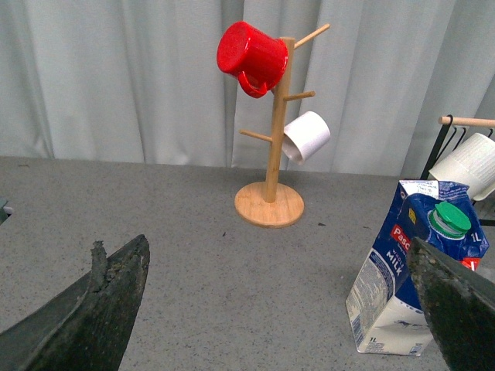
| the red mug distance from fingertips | 12.9 in |
